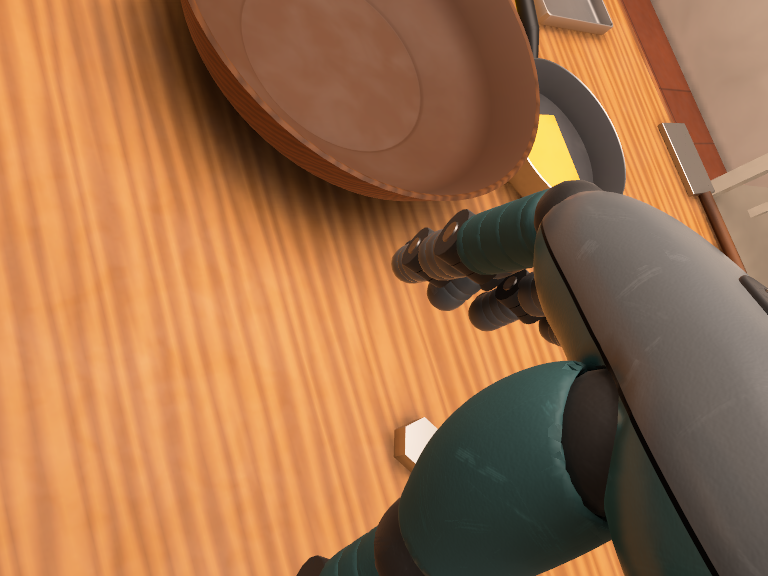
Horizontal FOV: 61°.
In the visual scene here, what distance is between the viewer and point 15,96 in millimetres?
454

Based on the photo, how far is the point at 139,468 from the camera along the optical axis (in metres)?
0.420

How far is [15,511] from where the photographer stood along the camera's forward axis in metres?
0.375

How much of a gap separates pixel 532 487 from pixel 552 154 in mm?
750

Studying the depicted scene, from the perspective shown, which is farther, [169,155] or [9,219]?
[169,155]

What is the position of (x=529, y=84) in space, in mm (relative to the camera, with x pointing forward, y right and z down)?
(671, 150, -209)

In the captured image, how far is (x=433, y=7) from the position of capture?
0.714 metres

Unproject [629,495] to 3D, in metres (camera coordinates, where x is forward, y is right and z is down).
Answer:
(0.083, 0.031, 0.026)

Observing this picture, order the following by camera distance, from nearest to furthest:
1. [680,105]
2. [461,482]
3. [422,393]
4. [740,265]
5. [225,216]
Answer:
[461,482], [225,216], [422,393], [740,265], [680,105]

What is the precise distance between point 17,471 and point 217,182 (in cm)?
25.1

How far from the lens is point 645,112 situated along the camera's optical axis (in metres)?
0.983

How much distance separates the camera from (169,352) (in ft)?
1.495

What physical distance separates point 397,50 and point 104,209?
369 mm

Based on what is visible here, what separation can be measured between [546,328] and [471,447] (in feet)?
0.403

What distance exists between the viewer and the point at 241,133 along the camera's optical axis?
21.73 inches

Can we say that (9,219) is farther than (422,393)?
No

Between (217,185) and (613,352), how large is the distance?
0.466 meters

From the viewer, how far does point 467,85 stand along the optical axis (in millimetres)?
703

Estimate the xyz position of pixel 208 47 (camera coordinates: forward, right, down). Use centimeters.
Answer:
(46.3, -12.5, -17.1)

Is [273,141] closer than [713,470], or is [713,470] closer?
[713,470]

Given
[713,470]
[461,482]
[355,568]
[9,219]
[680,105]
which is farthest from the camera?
[680,105]

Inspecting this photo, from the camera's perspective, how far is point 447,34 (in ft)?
2.345

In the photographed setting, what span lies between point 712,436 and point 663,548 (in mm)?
14
